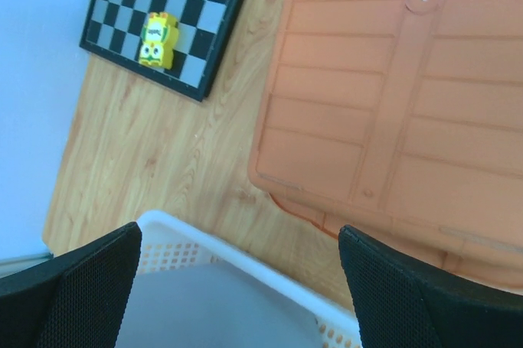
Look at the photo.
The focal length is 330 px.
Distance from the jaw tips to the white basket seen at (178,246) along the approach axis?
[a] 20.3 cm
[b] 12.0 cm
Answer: b
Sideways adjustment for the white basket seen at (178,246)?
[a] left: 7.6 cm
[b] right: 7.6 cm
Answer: a
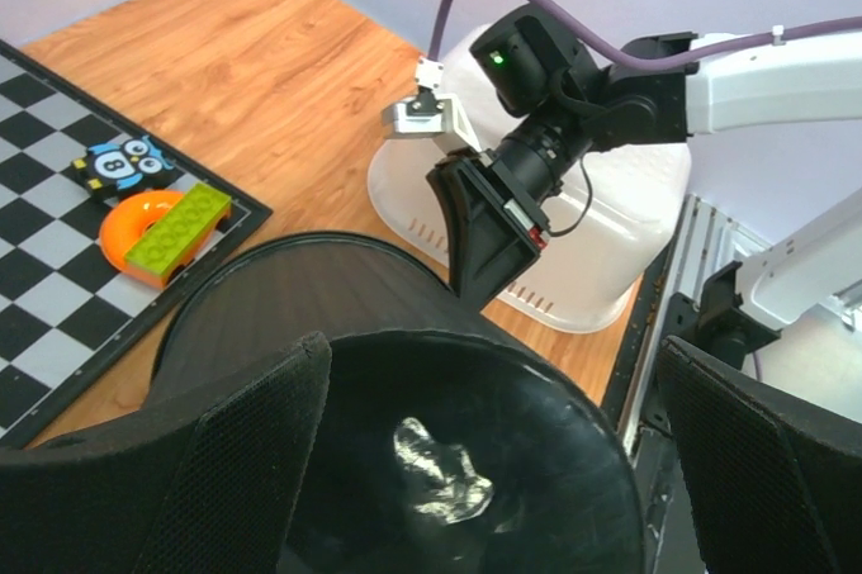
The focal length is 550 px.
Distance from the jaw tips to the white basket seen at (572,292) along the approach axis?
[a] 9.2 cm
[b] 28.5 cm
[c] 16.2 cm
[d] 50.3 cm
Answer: b
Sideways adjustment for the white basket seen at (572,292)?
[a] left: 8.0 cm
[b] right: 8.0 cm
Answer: b
